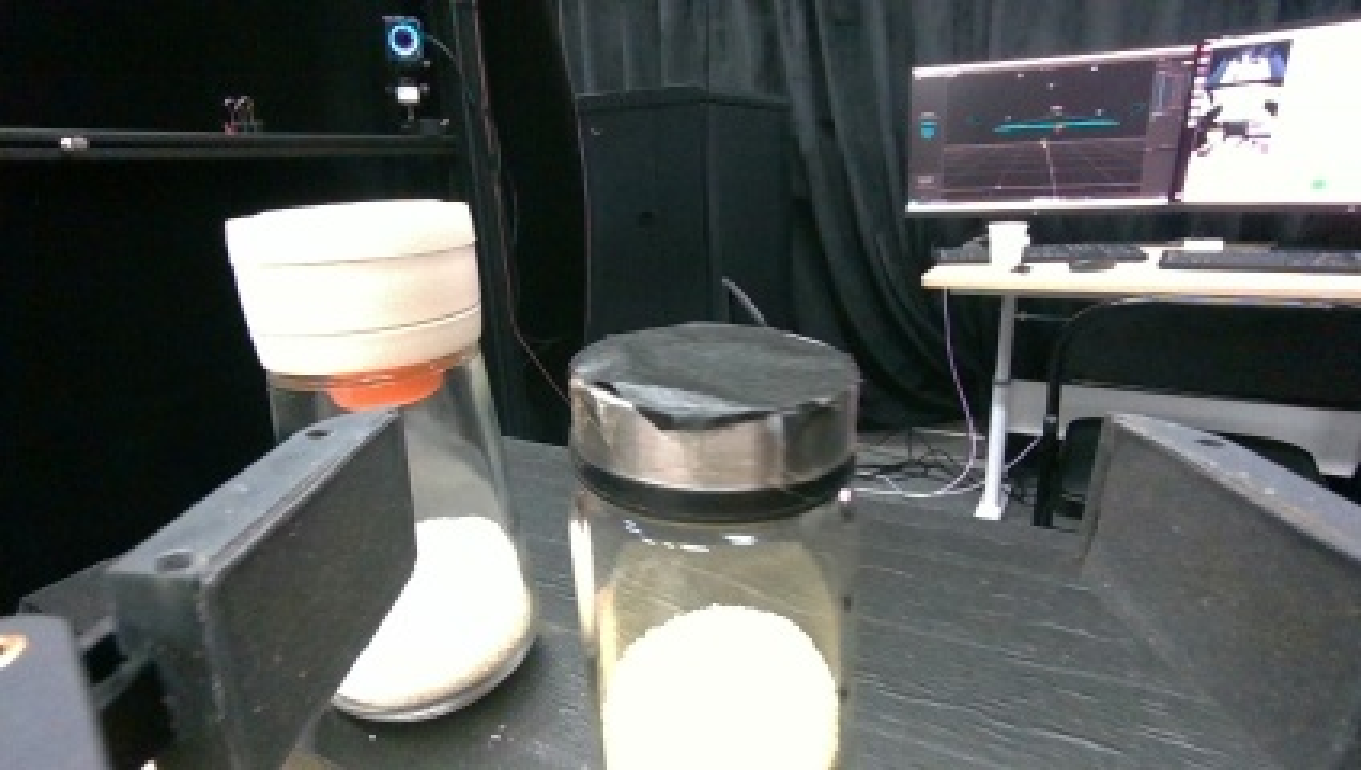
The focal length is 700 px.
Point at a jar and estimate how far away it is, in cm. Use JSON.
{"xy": [710, 402], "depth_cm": 11.2}
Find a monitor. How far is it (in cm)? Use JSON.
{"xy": [1041, 136], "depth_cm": 163.9}
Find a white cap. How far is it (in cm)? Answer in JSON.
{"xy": [357, 271], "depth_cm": 15.4}
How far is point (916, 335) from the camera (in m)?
2.13
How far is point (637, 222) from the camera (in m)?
1.67
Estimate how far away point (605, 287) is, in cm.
176.0
